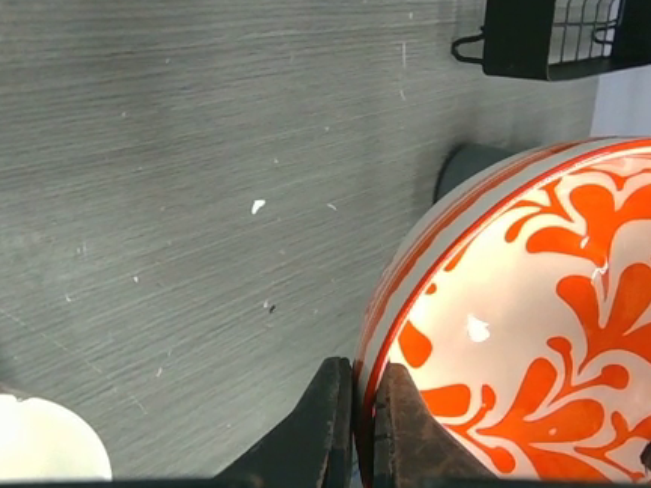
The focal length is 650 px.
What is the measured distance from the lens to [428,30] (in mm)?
452

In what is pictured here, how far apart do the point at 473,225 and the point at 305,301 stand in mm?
311

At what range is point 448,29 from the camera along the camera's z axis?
1.543 feet

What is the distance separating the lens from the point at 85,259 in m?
0.299

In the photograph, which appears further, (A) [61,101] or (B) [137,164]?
(B) [137,164]

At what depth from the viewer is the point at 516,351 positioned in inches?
6.74

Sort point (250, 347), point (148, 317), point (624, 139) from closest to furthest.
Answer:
point (624, 139) < point (148, 317) < point (250, 347)

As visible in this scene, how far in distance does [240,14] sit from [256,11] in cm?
1.1

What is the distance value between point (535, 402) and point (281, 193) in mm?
236

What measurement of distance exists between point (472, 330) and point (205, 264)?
21.3cm

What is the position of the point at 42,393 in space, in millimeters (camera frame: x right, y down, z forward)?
(-127, 68, 299)

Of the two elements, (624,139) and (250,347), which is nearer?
(624,139)

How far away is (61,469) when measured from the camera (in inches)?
10.00

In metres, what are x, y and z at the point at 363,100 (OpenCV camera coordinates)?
(0.025, -0.090, 0.419)

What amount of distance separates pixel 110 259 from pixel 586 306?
0.220 metres

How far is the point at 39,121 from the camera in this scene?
10.61 inches

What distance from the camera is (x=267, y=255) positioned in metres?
0.387

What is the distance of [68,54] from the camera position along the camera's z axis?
0.894 ft

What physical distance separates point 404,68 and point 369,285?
153 millimetres

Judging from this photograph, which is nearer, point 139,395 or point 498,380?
point 498,380

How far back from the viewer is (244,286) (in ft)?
1.243

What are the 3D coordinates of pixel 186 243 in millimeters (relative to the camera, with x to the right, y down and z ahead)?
(-71, 0, 340)

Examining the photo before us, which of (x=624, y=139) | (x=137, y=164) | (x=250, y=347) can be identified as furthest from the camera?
(x=250, y=347)
